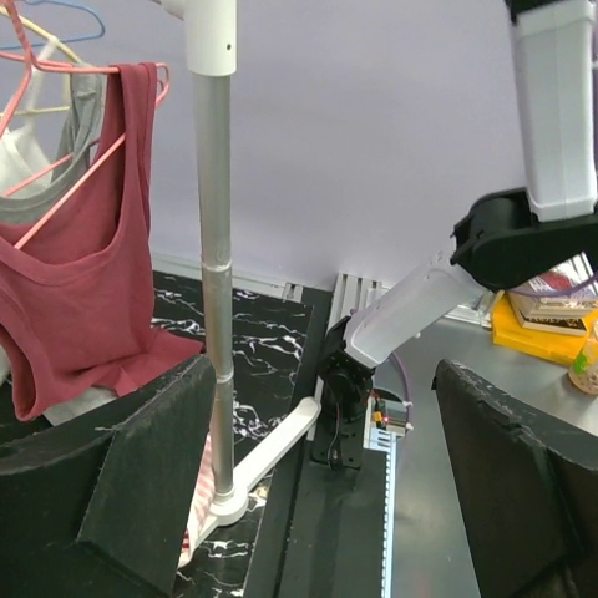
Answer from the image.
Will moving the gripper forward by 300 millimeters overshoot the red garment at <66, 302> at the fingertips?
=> yes
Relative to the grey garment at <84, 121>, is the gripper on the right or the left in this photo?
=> right
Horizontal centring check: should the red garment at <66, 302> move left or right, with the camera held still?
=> right
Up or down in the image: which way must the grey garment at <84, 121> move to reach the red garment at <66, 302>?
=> down
